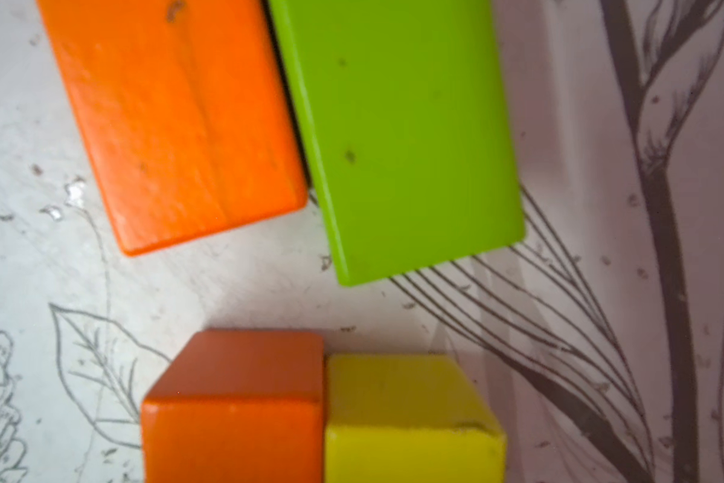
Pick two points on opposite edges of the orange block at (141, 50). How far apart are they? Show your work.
Physical span: about 2.9 cm
Edge pixels: (61, 73), (264, 16)
Apparent span = sqrt((264 - 61)^2 + (73 - 16)^2) = 211 px
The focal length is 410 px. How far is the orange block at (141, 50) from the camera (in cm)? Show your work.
Depth = focal length * physical span / apparent span = 410 * 2.9 / 211 = 5.6 cm
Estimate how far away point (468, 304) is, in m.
0.094
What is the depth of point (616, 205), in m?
0.090
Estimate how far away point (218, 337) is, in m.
0.090
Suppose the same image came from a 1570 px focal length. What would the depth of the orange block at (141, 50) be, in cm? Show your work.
Depth = focal length * physical span / apparent span = 1570 * 2.9 / 211 = 21.6 cm
